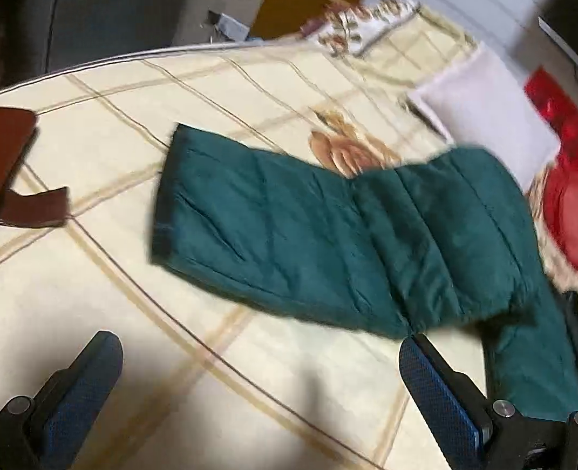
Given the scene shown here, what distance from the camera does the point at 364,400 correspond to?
0.162m

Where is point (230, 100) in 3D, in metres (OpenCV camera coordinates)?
(-0.058, -0.139, 0.319)

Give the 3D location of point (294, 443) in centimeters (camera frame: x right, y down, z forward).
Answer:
(0.4, 9.4, 13.1)

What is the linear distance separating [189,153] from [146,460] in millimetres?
160

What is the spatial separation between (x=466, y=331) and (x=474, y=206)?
0.109 m

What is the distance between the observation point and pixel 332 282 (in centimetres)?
17.9

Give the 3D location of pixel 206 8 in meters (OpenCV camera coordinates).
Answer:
(-0.329, -0.984, 1.171)

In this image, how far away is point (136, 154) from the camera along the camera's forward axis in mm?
207

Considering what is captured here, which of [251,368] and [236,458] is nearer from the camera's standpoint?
[236,458]

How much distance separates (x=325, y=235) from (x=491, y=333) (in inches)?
7.42

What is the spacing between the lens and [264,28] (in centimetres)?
112.6

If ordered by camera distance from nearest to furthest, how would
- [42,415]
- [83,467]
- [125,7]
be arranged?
[42,415] → [83,467] → [125,7]

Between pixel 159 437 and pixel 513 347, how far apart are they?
272 millimetres

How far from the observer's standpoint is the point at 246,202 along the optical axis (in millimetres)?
180

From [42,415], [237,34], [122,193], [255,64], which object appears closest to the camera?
[42,415]

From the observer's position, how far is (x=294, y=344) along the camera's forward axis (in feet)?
0.551

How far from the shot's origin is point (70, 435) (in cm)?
6.0

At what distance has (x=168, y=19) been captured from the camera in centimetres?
103.2

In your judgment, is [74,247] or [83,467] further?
[74,247]

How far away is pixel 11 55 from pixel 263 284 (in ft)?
3.661

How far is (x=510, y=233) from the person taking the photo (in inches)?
7.72

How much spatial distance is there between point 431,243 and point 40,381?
231 mm

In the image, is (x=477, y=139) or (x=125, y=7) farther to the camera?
(x=125, y=7)
